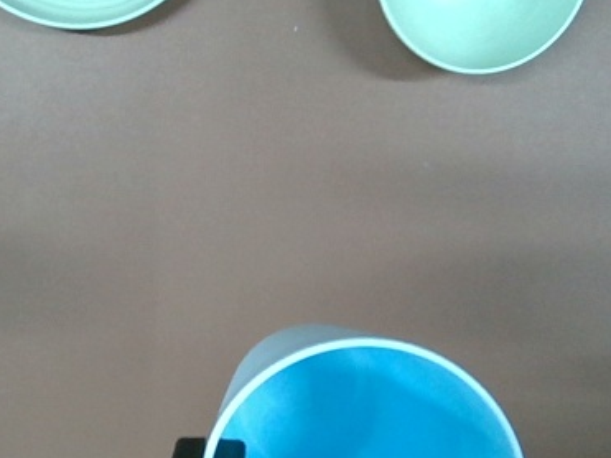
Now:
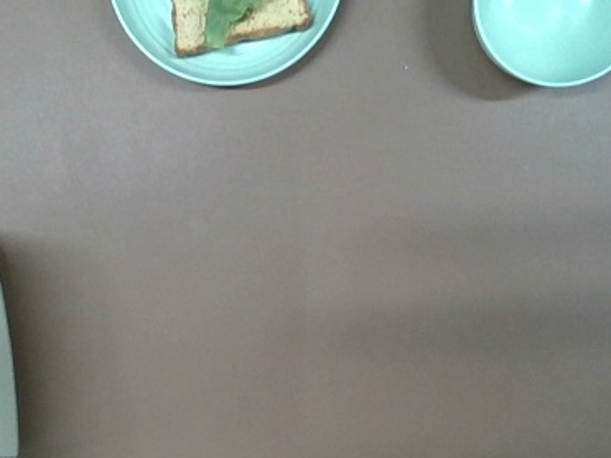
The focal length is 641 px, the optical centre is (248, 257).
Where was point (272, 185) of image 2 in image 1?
[123, 157]
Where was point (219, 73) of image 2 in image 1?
[62, 12]
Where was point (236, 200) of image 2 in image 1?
[79, 171]
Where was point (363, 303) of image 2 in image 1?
[223, 306]
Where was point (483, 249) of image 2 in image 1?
[367, 255]
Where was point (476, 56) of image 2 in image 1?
[379, 24]
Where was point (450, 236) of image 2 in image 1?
[331, 237]
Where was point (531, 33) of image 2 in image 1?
[445, 2]
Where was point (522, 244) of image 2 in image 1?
[413, 253]
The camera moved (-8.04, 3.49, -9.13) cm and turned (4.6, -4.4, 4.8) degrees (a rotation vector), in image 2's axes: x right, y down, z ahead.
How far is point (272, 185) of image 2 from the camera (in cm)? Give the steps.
Match in image 1: (123, 157)
Lens distortion: small
Without the rotation = (123, 157) rotated by (-4.6, 4.4, -4.8) degrees = (169, 219)
Shift in x = 169 - 272 = -103 px
Pixels from centre = 169 - 248 = -79 px
Depth = (focal length * move right - pixels from centre * move ahead) / shift = (641 * (-8.04) - (-79) * (-9.13)) / (-103) = (-5153.64 - 721.27) / (-103) = -5874.91 / (-103) = 57.0 cm
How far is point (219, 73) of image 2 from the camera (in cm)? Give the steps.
Match in image 1: (62, 12)
Lens distortion: small
Without the rotation = (62, 12) rotated by (-4.6, 4.4, -4.8) degrees = (102, 87)
Shift in x = 102 - 219 = -117 px
Pixels from centre = 102 - 248 = -146 px
Depth = (focal length * move right - pixels from centre * move ahead) / shift = (641 * (-8.04) - (-146) * (-9.13)) / (-117) = (-5153.64 - 1332.98) / (-117) = -6486.62 / (-117) = 55.4 cm
